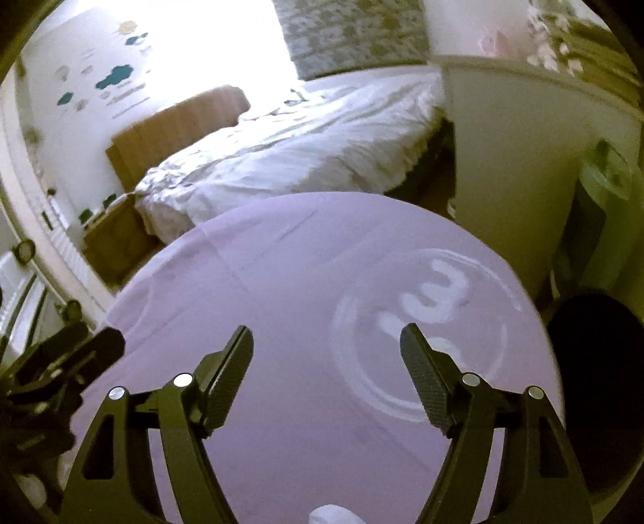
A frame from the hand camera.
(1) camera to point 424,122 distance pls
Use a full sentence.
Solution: The distance from the camera to point 424,122 is 935 mm.
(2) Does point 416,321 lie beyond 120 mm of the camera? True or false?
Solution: true
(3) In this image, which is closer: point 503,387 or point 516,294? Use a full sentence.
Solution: For point 503,387 versus point 516,294, closer to the camera is point 503,387.
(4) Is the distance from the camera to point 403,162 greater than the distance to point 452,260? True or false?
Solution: true
